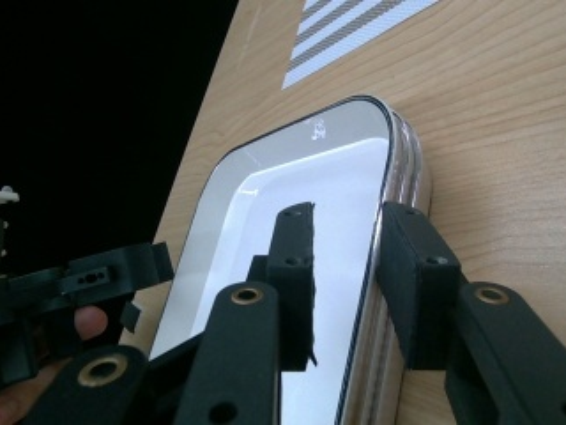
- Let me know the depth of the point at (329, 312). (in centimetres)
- It's roughly 14.5 centimetres from the lens.
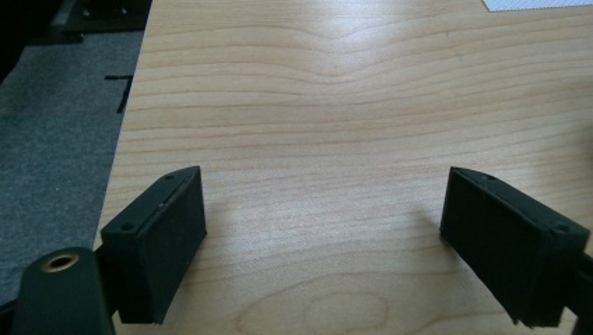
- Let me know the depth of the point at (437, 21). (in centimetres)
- It's roughly 15.3 centimetres from the lens.
